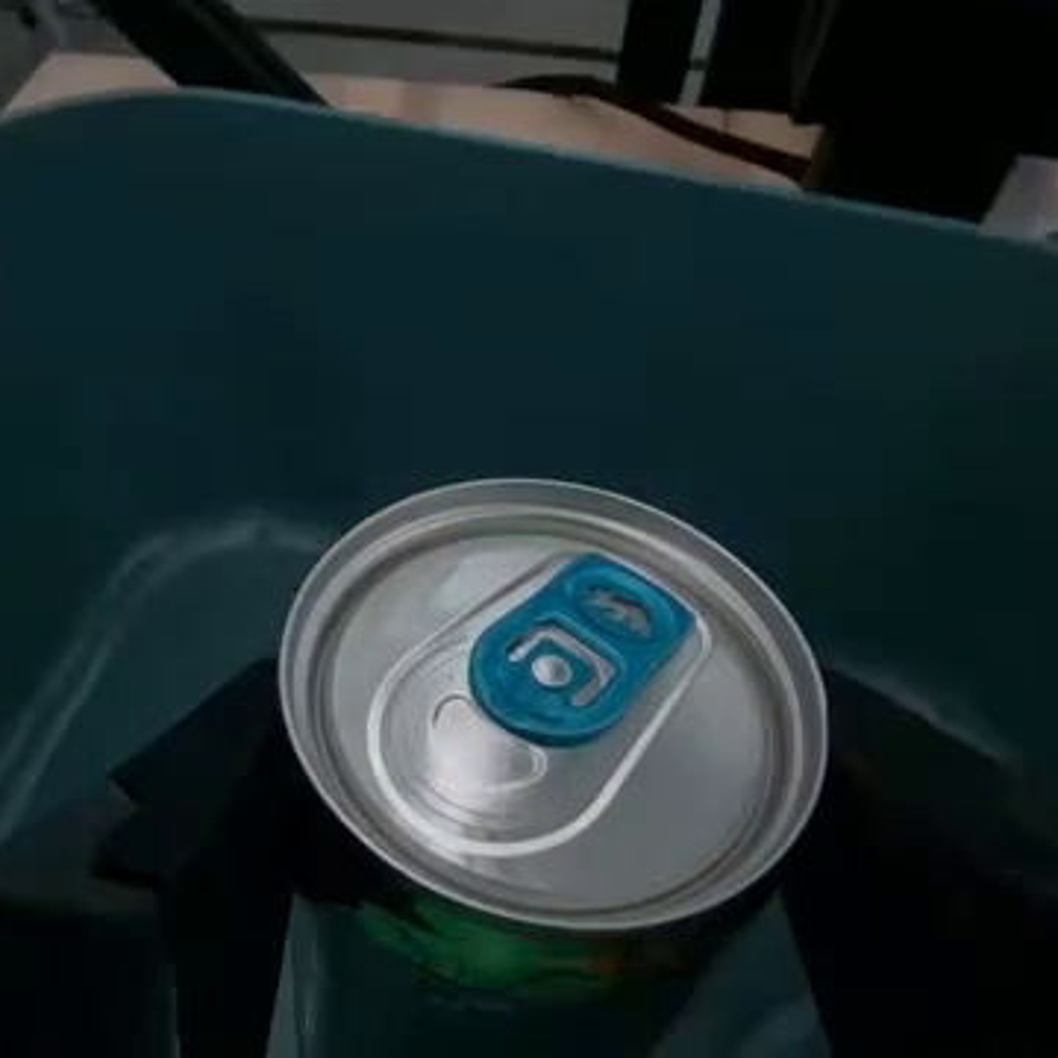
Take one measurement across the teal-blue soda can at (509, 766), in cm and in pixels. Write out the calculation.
True size ≈ 4.4 cm
Edge pixels: (306, 771), (823, 760)
Size in pixels = √((823 − 306)² + (771 − 760)²) = 517 px
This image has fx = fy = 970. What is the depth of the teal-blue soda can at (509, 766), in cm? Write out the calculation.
Distance = focal length × true size ÷ size in pixels = 970 × 4.4 ÷ 517 = 8.3 cm
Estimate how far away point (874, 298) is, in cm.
18.4
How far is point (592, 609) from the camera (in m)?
0.091
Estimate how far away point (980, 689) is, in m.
0.229
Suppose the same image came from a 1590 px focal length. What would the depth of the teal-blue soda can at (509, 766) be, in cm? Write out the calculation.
Distance = focal length × true size ÷ size in pixels = 1590 × 4.4 ÷ 517 = 13.5 cm
